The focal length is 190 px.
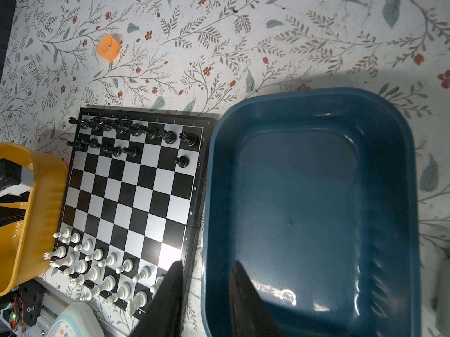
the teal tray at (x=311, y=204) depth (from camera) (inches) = 8.9
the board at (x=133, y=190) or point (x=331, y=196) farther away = board at (x=133, y=190)
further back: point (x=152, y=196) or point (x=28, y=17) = point (x=28, y=17)
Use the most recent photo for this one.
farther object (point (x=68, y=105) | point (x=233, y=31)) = point (x=68, y=105)
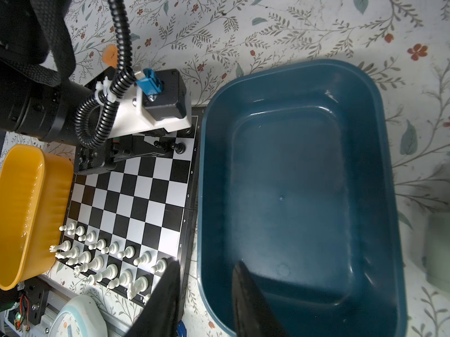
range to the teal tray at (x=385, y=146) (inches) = 6.4
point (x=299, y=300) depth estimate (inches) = 8.6
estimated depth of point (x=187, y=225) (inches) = 10.3
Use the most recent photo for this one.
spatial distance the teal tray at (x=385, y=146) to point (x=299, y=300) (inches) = 6.6
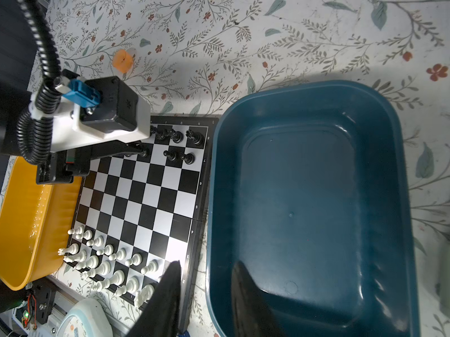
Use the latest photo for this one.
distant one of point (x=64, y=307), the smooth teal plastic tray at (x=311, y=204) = point (x=64, y=307)
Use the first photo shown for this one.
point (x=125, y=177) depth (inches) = 11.4
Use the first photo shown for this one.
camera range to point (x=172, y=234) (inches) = 10.2
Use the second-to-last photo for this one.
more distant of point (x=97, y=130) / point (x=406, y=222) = point (x=406, y=222)
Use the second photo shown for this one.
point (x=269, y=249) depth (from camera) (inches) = 9.3
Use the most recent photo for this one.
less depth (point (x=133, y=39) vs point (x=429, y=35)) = point (x=429, y=35)
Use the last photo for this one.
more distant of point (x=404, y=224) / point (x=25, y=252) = point (x=25, y=252)
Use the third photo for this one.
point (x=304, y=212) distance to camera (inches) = 9.3
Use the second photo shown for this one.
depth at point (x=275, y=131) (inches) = 9.9
